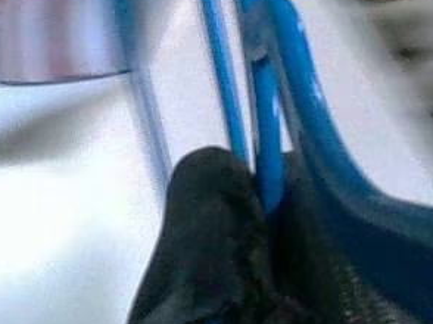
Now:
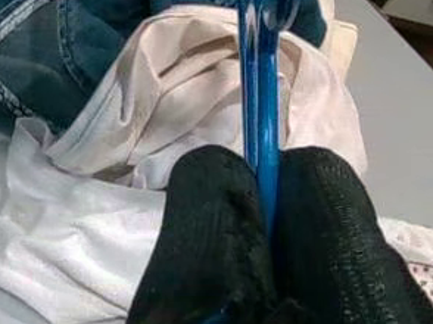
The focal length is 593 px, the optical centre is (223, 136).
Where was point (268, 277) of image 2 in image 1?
on the gripper
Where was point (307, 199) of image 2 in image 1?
on the gripper
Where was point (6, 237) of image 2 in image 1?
out of view
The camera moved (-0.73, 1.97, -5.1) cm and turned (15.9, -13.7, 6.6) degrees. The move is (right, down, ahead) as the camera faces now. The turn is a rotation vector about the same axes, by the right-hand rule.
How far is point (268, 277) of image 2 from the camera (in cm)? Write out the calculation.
Same point in image 1: it moves with the camera, so can't triangulate
Depth by eye ~ 6.7 cm
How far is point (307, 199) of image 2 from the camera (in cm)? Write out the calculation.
Same point in image 1: it moves with the camera, so can't triangulate
Depth by eye ~ 7.7 cm
